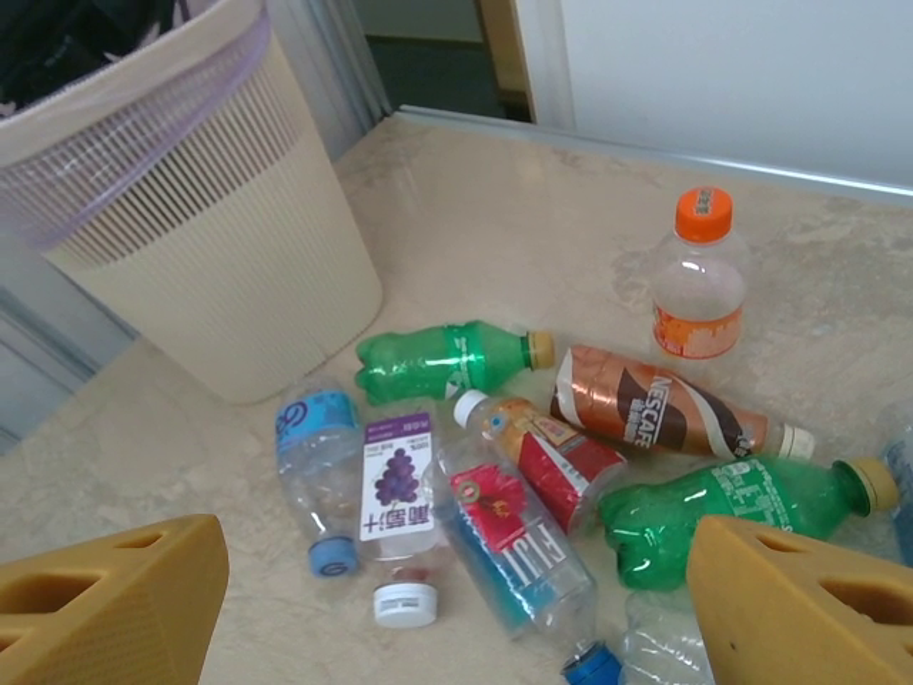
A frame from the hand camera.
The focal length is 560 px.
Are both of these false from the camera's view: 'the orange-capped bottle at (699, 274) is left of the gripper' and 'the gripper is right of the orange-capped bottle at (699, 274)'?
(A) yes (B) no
A

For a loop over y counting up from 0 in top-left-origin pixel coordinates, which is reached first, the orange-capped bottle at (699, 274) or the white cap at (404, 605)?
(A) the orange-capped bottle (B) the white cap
A

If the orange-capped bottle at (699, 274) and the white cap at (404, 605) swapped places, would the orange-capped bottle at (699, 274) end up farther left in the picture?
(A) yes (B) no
A

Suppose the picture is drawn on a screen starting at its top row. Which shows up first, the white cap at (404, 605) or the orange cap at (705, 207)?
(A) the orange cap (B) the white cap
A

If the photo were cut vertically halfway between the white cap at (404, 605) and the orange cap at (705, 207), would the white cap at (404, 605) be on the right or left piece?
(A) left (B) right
A

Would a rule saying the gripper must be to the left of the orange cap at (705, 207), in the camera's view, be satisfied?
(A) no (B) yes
B

